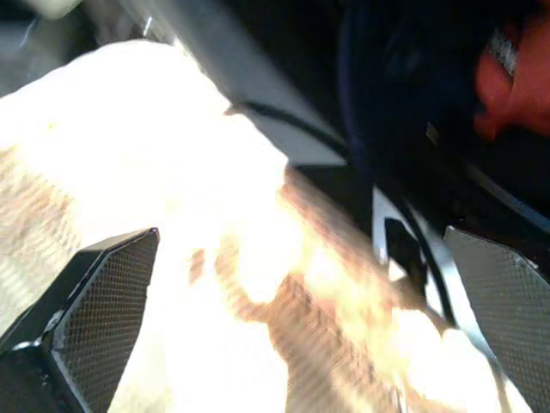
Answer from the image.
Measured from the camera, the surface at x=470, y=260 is 8.8 centimeters away.
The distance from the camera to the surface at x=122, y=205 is 16.2 centimeters.
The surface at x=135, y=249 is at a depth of 9.2 centimeters.
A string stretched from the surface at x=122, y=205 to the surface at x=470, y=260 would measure 14.6 centimeters.
